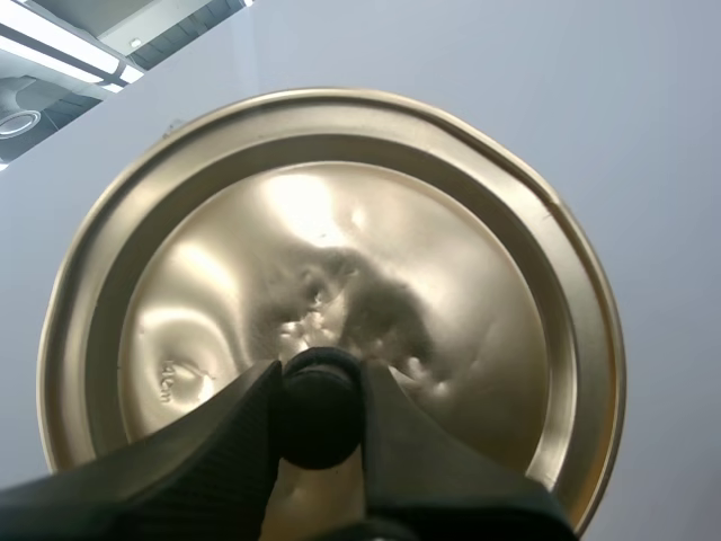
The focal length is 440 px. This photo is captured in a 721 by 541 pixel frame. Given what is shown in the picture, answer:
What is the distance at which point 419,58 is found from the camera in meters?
0.320

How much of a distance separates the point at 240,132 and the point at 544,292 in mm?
117

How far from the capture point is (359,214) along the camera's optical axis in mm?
153

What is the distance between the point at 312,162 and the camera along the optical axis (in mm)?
156

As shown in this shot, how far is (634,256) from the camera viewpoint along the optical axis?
1.120 ft

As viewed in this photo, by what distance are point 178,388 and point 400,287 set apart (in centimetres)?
8.5

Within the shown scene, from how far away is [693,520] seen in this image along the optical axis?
42.4 centimetres

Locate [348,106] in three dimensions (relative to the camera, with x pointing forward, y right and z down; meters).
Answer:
(0.146, -0.007, -0.054)

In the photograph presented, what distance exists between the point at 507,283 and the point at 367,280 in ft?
0.158

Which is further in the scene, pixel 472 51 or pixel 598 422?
pixel 472 51

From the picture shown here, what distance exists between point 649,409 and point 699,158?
0.217m

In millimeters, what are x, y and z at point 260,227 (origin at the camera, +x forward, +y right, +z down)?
(155, -38, -15)

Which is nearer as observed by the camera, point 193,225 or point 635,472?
point 193,225

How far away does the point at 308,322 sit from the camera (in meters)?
0.150

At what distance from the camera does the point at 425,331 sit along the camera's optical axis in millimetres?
149

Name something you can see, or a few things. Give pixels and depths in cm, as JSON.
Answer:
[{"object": "gold lid", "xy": [328, 282], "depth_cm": 15.0}]

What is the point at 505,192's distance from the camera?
14.6 centimetres

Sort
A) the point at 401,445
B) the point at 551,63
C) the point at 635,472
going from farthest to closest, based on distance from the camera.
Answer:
the point at 635,472, the point at 551,63, the point at 401,445
